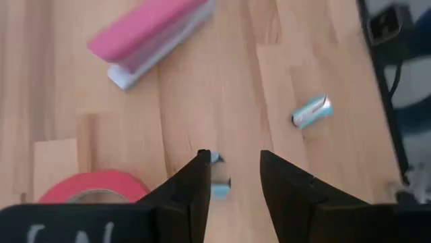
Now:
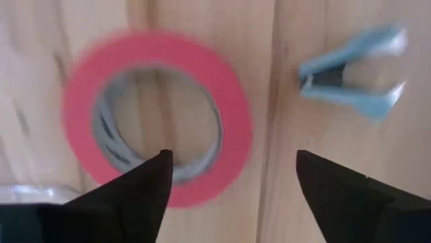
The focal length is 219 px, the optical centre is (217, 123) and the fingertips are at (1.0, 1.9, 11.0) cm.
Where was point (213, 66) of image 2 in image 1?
[131, 184]
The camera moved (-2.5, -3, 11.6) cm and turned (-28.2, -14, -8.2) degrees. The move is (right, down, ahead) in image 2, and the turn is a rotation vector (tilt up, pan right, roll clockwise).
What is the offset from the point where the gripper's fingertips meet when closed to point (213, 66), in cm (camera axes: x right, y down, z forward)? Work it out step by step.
In image 1: (131, 184)
Lens distortion: small, but the point shifts too little to triangulate reliably
Estimated depth ~ 12.4 cm
Right of the camera = (x - centre x) * depth / focal length = (213 - 217) * 12.4 / 219 = -0.2 cm
Down from the camera = (y - centre y) * depth / focal length = (66 - 123) * 12.4 / 219 = -3.2 cm
Offset = (right, down, depth) - fingertips = (-0.2, -3.2, 12.4) - (1.0, 1.9, 11.0) = (-1.2, -5.1, 1.4) cm
Between the fingers? no
